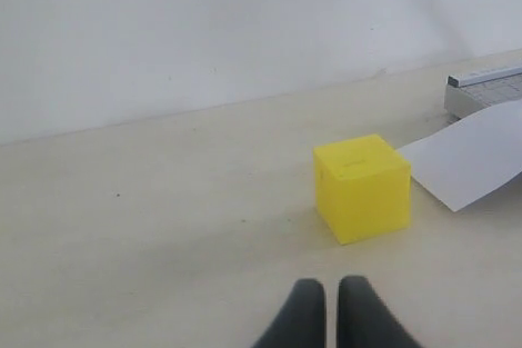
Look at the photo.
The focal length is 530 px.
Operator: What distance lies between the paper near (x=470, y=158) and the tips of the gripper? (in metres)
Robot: 0.389 meters
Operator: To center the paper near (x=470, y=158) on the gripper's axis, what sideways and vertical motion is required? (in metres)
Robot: right by 0.136 meters, down by 0.070 meters
